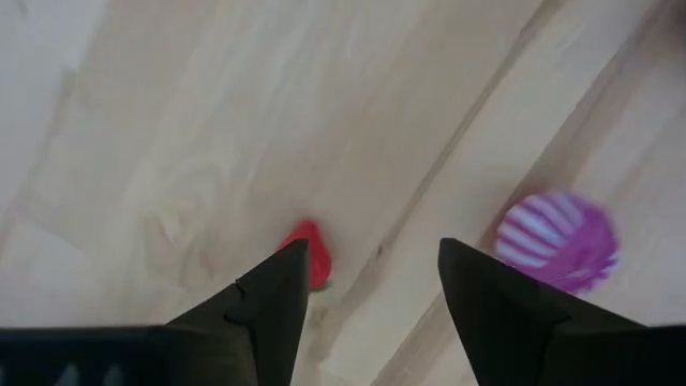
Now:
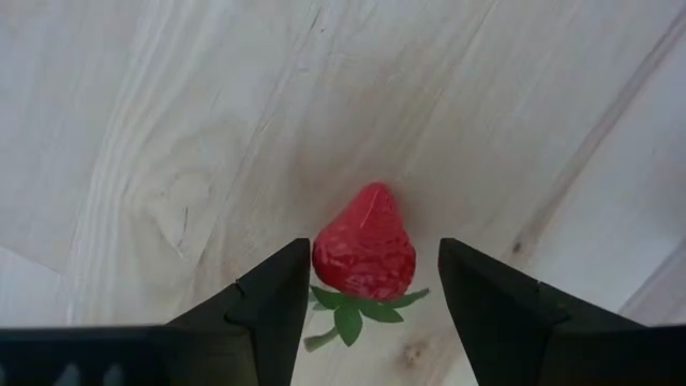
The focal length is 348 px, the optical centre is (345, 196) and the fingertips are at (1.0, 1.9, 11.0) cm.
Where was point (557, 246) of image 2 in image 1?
[403, 251]
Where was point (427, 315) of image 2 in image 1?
[328, 293]
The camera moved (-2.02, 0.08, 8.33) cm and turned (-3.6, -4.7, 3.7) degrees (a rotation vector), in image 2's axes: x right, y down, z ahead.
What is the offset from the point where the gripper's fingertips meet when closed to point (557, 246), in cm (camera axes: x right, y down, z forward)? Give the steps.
Match in image 1: (403, 251)
Lens distortion: small
Corrected for the turn = (403, 251) rotated by (3.6, 4.7, -3.7) degrees = (435, 225)
Shift in x = 435 − 557 = -122 px
Pixels from centre = 435 − 345 = 90 px
Depth = (focal length × move right − pixels from centre × move ahead) ÷ shift = (348 × (-2.02) − 90 × 8.33) ÷ (-122) = (-702.96 − 749.7) ÷ (-122) = -1452.66 ÷ (-122) = 11.9 cm
Right of the camera = (x − centre x) × depth ÷ focal length = (557 − 345) × 11.9 ÷ 348 = 7.2 cm
Down from the camera = (y − centre y) × depth ÷ focal length = (246 − 196) × 11.9 ÷ 348 = 1.7 cm
Offset = (right, down, depth) − fingertips = (7.2, 1.7, 11.9) − (1.0, 1.9, 11.0) = (6.2, -0.2, 0.9) cm
Between the fingers? no
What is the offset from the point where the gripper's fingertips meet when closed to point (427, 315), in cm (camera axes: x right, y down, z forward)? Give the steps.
Match in image 1: (328, 293)
Lens distortion: small
Corrected for the turn = (328, 293) rotated by (3.6, 4.7, -3.7) degrees = (362, 270)
Shift in x = 362 − 427 = -65 px
Pixels from centre = 362 − 345 = 17 px
Depth = (focal length × move right − pixels from centre × move ahead) ÷ shift = (348 × (-2.02) − 17 × 8.33) ÷ (-65) = (-702.96 − 141.61) ÷ (-65) = -844.57 ÷ (-65) = 13.0 cm
Right of the camera = (x − centre x) × depth ÷ focal length = (427 − 345) × 13.0 ÷ 348 = 3.1 cm
Down from the camera = (y − centre y) × depth ÷ focal length = (315 − 196) × 13.0 ÷ 348 = 4.4 cm
Offset = (right, down, depth) − fingertips = (3.1, 4.4, 13.0) − (1.0, 1.9, 11.0) = (2.1, 2.5, 2.0) cm
Between the fingers? no
